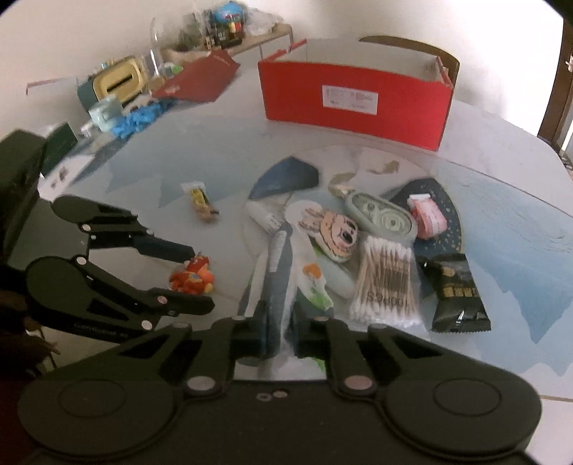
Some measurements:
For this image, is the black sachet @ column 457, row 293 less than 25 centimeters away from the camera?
Yes.
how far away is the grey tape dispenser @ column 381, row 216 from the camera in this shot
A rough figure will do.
Around 24 centimeters.
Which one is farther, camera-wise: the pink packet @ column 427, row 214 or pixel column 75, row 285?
The pink packet @ column 427, row 214.
